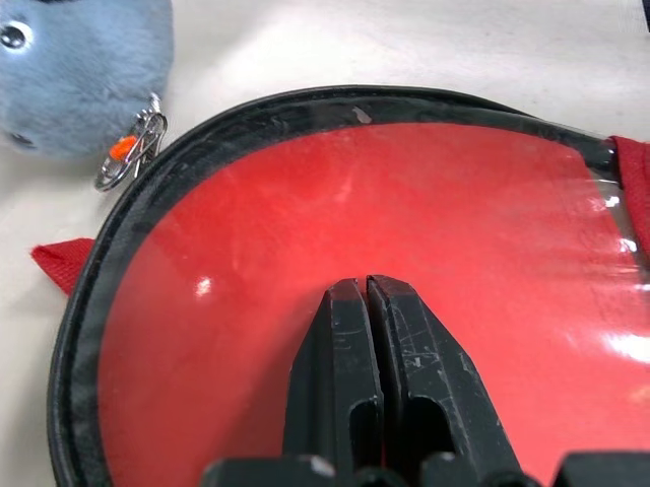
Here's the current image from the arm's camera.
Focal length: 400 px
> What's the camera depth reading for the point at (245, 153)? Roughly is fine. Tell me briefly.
0.12 metres from the camera.
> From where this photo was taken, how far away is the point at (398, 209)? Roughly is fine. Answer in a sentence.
I'd estimate 0.12 metres.
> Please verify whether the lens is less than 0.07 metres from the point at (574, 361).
no
